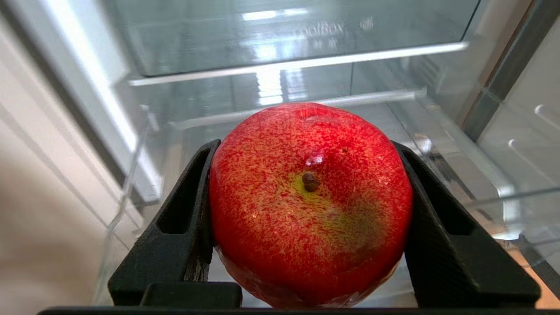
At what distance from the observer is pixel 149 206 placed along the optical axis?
486 mm

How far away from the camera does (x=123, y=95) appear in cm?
38.1
